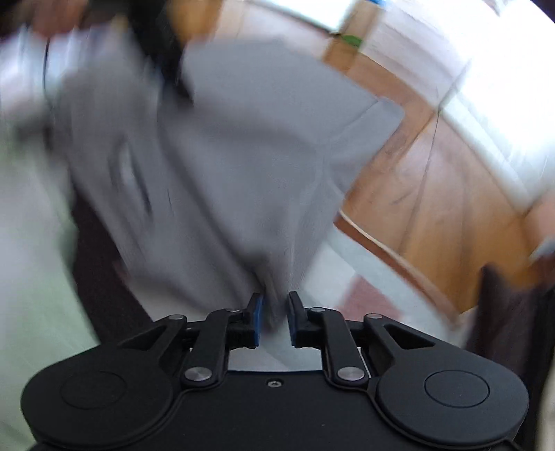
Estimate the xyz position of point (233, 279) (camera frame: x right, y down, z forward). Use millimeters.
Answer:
(-25, 24, 160)

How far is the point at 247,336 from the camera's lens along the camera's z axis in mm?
89

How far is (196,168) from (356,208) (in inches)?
8.13

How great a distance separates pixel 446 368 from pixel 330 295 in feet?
0.62

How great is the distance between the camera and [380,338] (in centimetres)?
7.3

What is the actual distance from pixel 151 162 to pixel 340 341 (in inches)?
8.26

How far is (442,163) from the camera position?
1.731ft

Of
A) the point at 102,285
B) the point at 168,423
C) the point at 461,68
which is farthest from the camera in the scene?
the point at 461,68

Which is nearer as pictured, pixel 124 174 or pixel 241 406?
pixel 241 406

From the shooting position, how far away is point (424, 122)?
2.136 feet

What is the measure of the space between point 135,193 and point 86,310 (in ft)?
0.33

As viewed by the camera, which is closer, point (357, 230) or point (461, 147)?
point (357, 230)

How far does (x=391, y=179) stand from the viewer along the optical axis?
0.39 meters

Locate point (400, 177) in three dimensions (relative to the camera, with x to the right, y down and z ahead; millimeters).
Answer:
(219, -112, 401)

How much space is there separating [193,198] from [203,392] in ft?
0.52

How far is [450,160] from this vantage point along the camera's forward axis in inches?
22.48

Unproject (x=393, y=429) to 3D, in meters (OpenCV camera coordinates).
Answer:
(0.024, 0.038, 0.038)

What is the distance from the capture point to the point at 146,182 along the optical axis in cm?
19.2

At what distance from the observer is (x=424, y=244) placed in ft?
1.09

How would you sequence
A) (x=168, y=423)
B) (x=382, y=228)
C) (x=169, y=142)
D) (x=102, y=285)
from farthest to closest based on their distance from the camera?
(x=382, y=228)
(x=169, y=142)
(x=102, y=285)
(x=168, y=423)

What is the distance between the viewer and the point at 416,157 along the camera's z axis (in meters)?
0.47

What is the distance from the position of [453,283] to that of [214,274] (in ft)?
1.14

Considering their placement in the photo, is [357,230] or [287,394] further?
[357,230]
